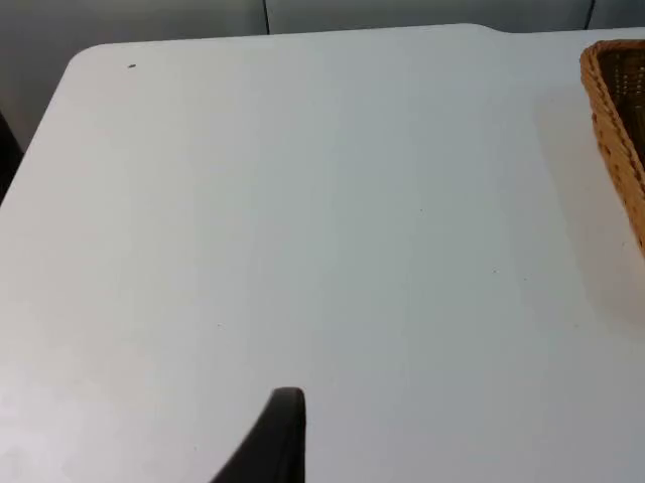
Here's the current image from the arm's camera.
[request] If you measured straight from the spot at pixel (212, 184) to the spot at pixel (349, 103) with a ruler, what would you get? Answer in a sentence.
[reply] Going straight from the spot at pixel (212, 184) to the spot at pixel (349, 103) covers 0.174 meters.
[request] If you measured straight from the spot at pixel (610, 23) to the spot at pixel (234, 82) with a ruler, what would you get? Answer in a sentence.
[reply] Going straight from the spot at pixel (610, 23) to the spot at pixel (234, 82) covers 0.482 meters.
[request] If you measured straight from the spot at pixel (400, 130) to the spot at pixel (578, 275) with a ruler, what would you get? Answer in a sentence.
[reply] Going straight from the spot at pixel (400, 130) to the spot at pixel (578, 275) covers 0.225 meters.
